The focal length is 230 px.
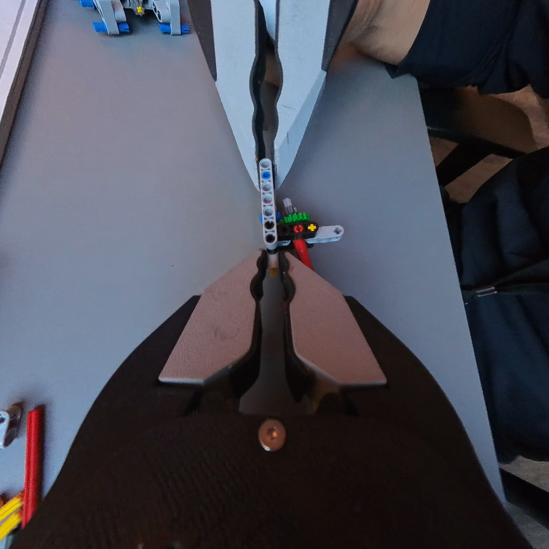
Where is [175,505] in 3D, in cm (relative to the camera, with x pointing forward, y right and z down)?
(4.1, -1.8, 4.1)

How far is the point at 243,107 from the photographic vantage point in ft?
0.435

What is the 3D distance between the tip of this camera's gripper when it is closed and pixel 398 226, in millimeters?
126

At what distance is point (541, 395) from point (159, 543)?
0.318 meters

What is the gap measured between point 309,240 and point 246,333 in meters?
0.082

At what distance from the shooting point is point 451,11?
225 mm

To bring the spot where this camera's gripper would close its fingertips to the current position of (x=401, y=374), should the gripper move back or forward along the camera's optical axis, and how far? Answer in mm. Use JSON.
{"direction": "back", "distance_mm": 86}

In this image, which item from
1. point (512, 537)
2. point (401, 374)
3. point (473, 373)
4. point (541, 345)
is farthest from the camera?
point (541, 345)

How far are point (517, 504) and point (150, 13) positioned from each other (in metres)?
0.728

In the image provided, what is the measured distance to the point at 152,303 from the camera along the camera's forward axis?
13.5 centimetres

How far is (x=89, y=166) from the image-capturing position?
147 millimetres

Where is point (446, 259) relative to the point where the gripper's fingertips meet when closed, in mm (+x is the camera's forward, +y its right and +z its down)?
(57, 156, 1)

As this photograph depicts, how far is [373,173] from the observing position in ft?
0.705

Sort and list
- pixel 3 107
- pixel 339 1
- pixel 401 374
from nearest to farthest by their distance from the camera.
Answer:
pixel 401 374 → pixel 339 1 → pixel 3 107

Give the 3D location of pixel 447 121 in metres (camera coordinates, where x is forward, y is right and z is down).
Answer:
(0.312, 0.234, -0.207)

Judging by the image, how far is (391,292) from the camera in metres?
0.184

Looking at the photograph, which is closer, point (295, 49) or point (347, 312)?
point (347, 312)

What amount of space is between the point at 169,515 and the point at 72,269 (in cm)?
13.7

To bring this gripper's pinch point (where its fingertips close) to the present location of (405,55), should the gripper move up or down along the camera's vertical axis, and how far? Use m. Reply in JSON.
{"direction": "up", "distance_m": 0.223}

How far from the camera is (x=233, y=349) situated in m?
0.073

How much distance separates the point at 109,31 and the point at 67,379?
0.242 m

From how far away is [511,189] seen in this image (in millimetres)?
246

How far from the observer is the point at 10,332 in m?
0.114

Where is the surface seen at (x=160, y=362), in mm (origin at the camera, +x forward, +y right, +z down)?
(69, -34, 26)

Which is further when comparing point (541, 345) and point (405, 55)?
point (405, 55)

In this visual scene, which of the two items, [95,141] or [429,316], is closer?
[95,141]

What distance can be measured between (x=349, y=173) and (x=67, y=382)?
9.50 inches
